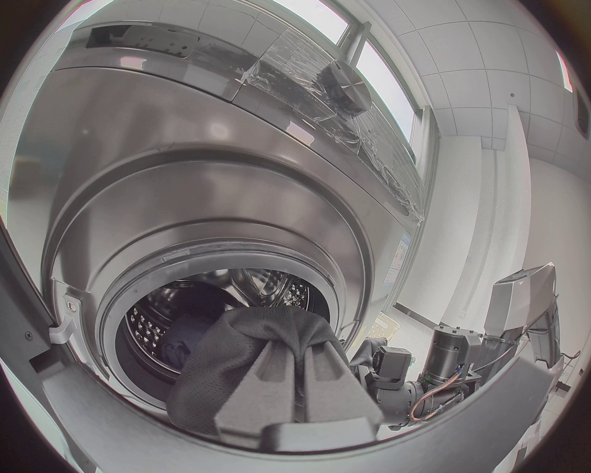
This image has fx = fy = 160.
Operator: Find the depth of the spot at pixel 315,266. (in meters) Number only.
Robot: 0.17
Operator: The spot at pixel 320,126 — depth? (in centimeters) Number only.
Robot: 12
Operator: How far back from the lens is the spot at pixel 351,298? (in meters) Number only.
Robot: 0.22
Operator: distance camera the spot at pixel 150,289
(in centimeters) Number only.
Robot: 9
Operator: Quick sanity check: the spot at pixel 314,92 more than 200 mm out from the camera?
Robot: no
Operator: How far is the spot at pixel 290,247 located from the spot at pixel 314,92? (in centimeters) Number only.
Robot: 14
